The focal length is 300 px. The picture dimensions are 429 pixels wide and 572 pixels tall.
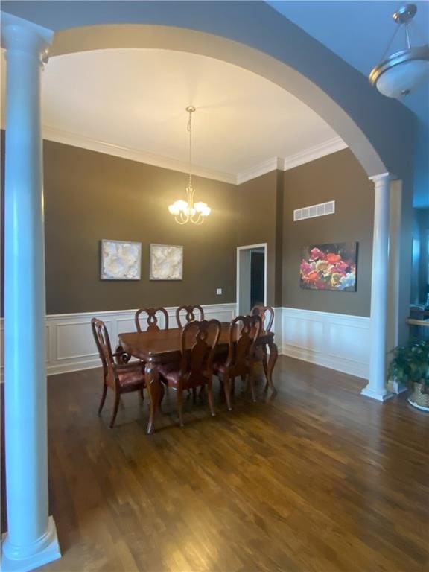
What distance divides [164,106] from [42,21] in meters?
2.40

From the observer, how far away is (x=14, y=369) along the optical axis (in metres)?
1.41

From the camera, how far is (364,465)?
2.26m

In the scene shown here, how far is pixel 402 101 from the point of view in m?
3.39

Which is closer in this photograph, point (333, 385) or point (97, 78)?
point (97, 78)

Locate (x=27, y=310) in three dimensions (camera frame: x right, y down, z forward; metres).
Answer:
(-0.90, 0.12, 1.41)

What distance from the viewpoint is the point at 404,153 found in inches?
139

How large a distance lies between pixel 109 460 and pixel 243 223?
4.83 m

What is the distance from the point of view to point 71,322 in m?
4.51

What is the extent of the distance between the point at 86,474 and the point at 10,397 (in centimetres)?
111

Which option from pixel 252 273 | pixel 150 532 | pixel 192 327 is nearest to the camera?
pixel 150 532

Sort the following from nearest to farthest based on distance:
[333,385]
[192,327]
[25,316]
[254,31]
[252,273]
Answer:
[25,316]
[254,31]
[192,327]
[333,385]
[252,273]

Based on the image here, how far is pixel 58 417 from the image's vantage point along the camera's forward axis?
303cm

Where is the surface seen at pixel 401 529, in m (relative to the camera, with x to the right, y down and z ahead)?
(1.08, 1.40, 1.70)

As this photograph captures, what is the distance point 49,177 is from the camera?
14.1ft

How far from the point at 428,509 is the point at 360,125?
3216mm

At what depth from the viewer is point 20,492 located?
1.45 m

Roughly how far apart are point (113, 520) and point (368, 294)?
3962 mm

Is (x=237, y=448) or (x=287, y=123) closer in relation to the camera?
(x=237, y=448)

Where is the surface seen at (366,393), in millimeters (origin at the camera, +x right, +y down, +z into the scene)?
(1858, 1313, 3600)

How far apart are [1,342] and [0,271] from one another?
1359mm

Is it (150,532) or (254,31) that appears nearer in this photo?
(150,532)

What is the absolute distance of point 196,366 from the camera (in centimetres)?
296
